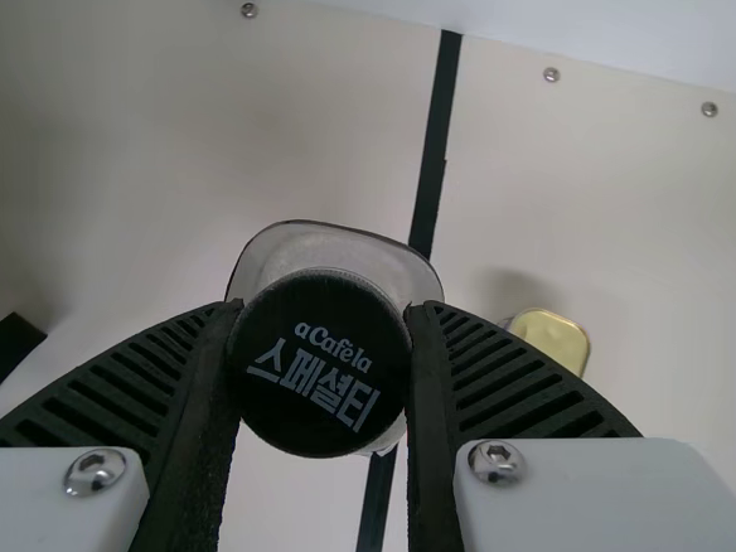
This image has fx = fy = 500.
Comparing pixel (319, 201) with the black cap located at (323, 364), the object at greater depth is pixel (319, 201).
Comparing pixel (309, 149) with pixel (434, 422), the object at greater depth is pixel (309, 149).
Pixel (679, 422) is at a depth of 375 mm.
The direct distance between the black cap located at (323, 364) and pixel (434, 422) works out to 29 mm.
